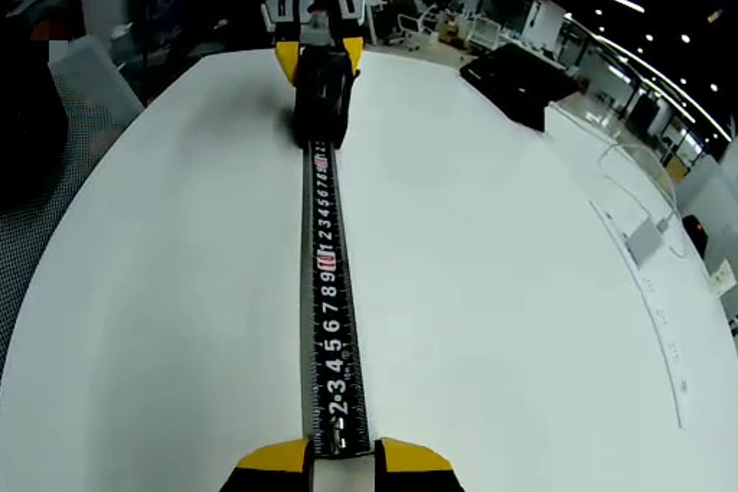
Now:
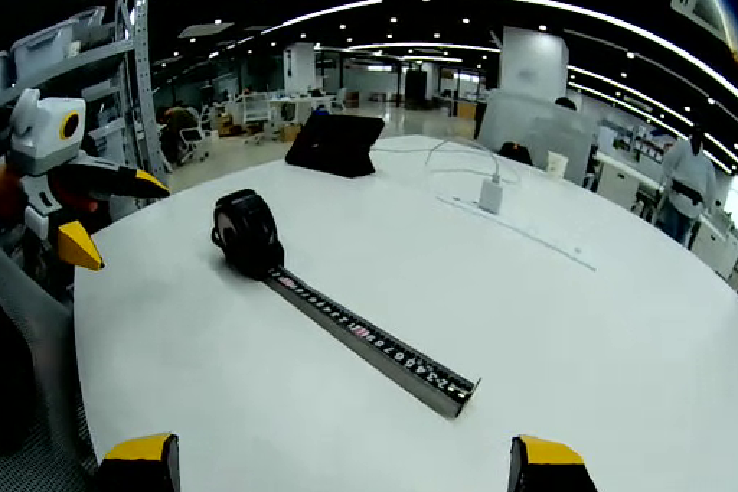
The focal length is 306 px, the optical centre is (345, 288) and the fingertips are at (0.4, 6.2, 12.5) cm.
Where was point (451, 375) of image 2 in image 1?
[352, 387]
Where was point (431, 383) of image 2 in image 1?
[324, 371]
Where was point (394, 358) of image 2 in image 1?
[321, 319]
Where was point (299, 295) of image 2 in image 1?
[316, 180]
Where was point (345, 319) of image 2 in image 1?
[328, 236]
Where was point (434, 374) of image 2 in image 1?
[337, 367]
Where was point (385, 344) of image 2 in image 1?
[335, 297]
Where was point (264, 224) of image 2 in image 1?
[327, 85]
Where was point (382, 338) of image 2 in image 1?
[340, 288]
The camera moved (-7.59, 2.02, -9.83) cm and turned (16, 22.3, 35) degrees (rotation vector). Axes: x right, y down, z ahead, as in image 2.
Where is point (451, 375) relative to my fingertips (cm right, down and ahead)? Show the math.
Match in image 1: (352, 387)
Lens distortion: small
Without the rotation = (352, 387) rotated by (-16, -22.3, -35) degrees = (324, 505)
Shift in y = 505 - 375 = 130 px
Pixels from centre = 505 - 288 = 217 px
Depth = (focal length · move down - pixels from centre · move ahead) / shift = (306 · 2.02 - 217 · (-9.83)) / 130 = (618.12 - (-2133.11)) / 130 = 2751.23 / 130 = 21.2 cm
Right of the camera ≈ 7.9 cm
Down from the camera ≈ 6.5 cm
Offset = (right, down, depth) - fingertips = (7.9, 6.5, 21.2) - (0.4, 6.2, 12.5) = (7.5, 0.3, 8.7) cm
Is that point where the fingertips would close? no
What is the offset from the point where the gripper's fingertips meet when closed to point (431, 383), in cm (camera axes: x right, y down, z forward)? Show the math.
Match in image 1: (324, 371)
Lens distortion: small
Without the rotation = (324, 371) rotated by (-16, -22.3, -35) degrees = (286, 516)
Shift in x = 286 - 431 = -145 px
Pixels from centre = 286 - 345 = -59 px
Depth = (focal length · move right - pixels from centre · move ahead) / shift = (306 · (-7.59) - (-59) · (-9.83)) / (-145) = (-2322.54 - 579.97) / (-145) = -2902.51 / (-145) = 20.0 cm
Right of the camera ≈ 6.0 cm
Down from the camera ≈ 6.6 cm
Offset = (right, down, depth) - fingertips = (6.0, 6.6, 20.0) - (0.4, 6.2, 12.5) = (5.6, 0.4, 7.5) cm
Is that point where the fingertips would close? no
